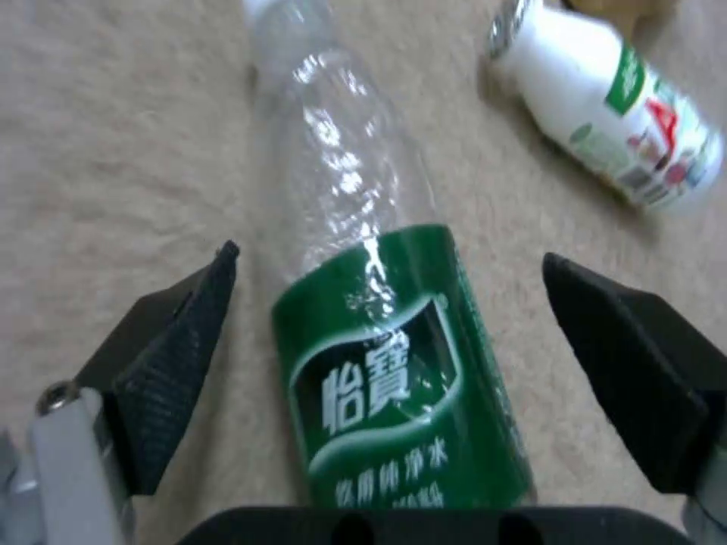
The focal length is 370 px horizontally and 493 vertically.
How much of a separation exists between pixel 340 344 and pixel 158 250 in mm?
83

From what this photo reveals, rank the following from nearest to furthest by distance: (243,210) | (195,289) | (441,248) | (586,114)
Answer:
(195,289), (441,248), (243,210), (586,114)

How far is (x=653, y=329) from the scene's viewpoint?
84mm

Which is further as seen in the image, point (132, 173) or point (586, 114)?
point (586, 114)

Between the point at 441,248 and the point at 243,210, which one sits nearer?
the point at 441,248

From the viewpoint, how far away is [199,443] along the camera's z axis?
0.14 metres

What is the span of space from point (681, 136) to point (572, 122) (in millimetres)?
63

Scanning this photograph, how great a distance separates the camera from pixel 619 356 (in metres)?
0.09

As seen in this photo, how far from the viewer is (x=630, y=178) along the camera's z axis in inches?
8.28

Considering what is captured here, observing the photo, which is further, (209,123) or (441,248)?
(209,123)

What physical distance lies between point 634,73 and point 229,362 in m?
0.23

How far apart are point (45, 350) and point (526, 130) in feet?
0.80

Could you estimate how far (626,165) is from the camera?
0.670 feet

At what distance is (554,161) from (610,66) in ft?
0.15

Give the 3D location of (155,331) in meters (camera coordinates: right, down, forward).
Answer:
(-0.047, 0.010, 0.083)

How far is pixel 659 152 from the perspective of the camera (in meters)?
0.20

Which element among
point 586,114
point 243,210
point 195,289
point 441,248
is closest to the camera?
point 195,289

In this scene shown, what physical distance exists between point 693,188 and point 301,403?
23.9cm

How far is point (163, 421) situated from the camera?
0.08 meters

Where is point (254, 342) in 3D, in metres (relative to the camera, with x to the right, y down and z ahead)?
(-0.045, 0.021, 0.150)

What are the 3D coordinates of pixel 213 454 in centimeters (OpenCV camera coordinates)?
(-5.6, 5.0, 13.5)

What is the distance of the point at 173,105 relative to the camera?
15.3cm

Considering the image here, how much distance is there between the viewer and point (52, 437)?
62 mm
